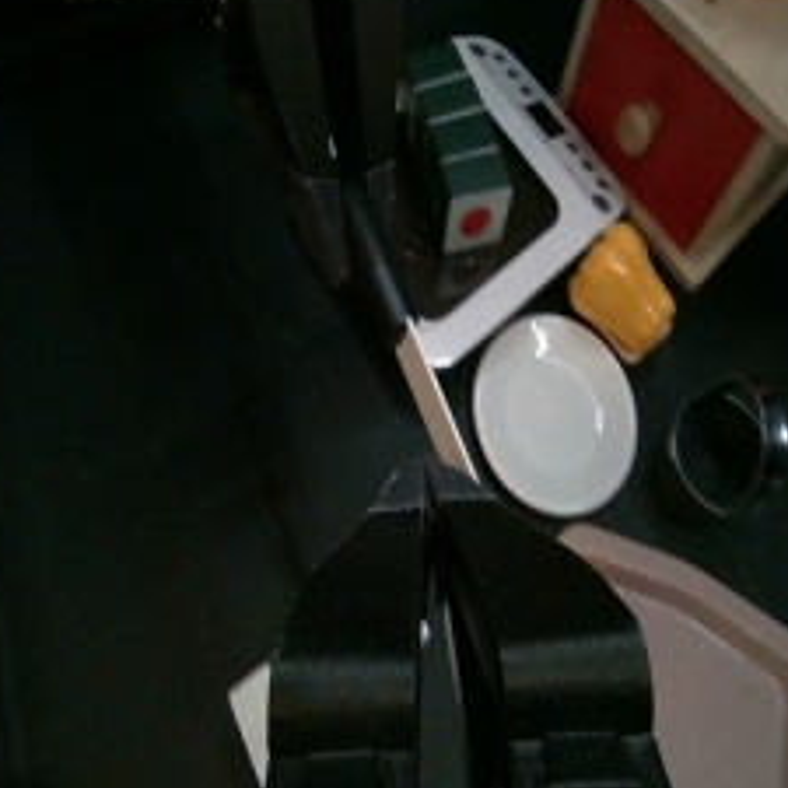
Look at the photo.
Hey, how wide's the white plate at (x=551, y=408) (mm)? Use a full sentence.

The width of the white plate at (x=551, y=408) is 99 mm.

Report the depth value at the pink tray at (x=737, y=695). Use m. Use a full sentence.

The pink tray at (x=737, y=695) lies at roughly 0.287 m from the camera.

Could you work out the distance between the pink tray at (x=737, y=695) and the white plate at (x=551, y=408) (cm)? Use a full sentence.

Measured point to point, the pink tray at (x=737, y=695) and the white plate at (x=551, y=408) are 15.1 cm apart.

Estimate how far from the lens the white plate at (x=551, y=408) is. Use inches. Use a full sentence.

Looking through the camera, the white plate at (x=551, y=408) is about 13.2 in away.

